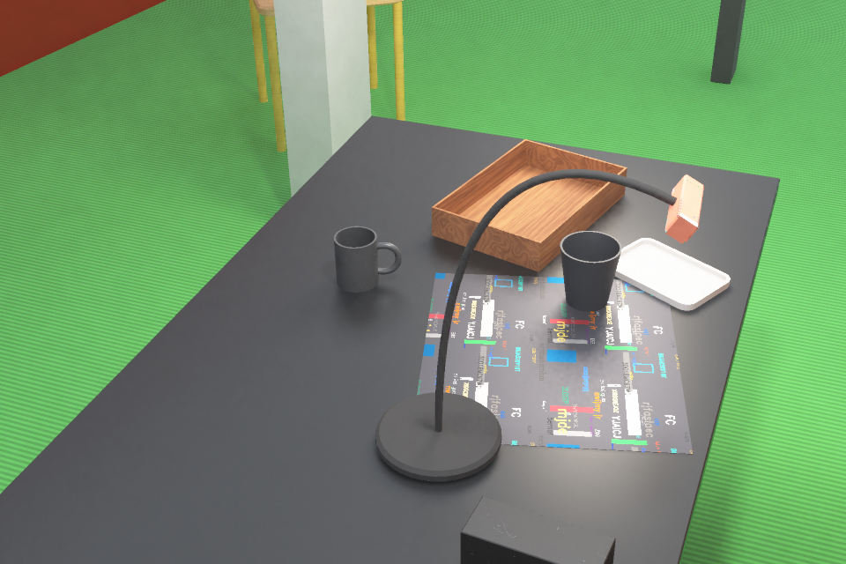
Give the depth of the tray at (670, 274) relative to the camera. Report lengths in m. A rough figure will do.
Approximately 1.8 metres.

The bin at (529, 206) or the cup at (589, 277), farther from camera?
The bin.

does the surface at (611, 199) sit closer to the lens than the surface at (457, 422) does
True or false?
False.

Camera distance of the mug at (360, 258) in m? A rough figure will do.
Approximately 1.7 metres.

